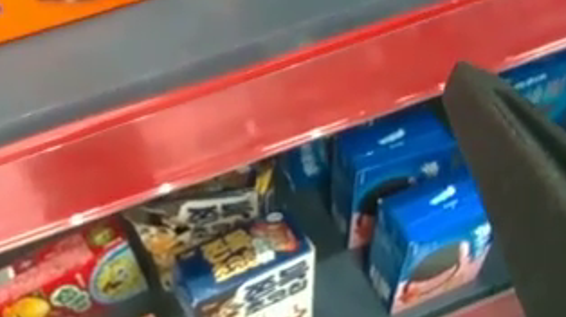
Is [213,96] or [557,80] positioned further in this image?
[557,80]

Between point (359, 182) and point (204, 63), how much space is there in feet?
1.22

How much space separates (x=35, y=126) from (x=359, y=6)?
0.486ft

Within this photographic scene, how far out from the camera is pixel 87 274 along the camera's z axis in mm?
570

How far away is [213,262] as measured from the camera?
47.6 cm

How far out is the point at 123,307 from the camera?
620 millimetres

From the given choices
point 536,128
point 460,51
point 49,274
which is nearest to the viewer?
point 536,128

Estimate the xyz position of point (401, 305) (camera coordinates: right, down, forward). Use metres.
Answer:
(0.111, 0.142, 0.622)

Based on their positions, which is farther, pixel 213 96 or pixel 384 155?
pixel 384 155

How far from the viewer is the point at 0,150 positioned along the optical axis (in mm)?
218

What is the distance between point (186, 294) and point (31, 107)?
27.9 cm

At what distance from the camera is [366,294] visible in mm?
643

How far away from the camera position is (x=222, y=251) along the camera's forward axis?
0.48 metres

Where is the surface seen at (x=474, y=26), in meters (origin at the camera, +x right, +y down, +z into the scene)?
(0.084, -0.060, 0.280)

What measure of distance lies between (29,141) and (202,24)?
9.2 centimetres

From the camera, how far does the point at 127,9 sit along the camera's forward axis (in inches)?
10.49

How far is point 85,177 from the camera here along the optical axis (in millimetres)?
234

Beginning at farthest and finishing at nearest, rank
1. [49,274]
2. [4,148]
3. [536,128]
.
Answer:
[49,274], [4,148], [536,128]

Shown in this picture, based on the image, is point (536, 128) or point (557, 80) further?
point (557, 80)

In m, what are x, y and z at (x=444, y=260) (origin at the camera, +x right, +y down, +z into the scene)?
(0.142, 0.091, 0.582)

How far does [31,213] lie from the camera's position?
0.757 feet

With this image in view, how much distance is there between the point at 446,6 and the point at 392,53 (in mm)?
31

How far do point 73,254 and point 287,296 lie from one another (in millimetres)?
210
